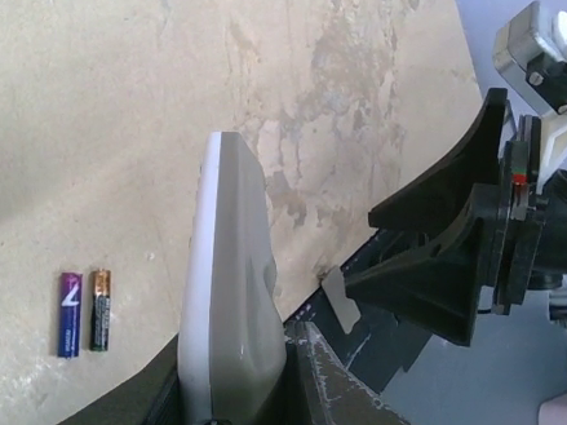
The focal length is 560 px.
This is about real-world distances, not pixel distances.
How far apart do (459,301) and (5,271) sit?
234 mm

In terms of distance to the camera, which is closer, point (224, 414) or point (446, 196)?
point (224, 414)

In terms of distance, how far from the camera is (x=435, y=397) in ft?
1.757

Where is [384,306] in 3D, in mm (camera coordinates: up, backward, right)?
(-58, -338, 62)

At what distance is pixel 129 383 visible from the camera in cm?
10.0

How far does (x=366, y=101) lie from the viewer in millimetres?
509

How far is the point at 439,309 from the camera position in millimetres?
315

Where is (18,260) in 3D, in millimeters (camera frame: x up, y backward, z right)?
(-23, -269, -130)

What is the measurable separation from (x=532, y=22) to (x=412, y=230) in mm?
171

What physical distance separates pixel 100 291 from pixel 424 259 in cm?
17.3

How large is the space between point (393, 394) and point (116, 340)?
0.907 ft

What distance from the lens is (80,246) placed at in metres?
0.294

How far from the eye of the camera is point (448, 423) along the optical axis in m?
0.551

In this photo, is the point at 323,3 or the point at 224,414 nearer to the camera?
the point at 224,414

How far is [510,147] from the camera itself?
281mm

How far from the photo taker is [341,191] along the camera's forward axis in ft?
1.539

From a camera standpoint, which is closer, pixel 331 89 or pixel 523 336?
pixel 331 89
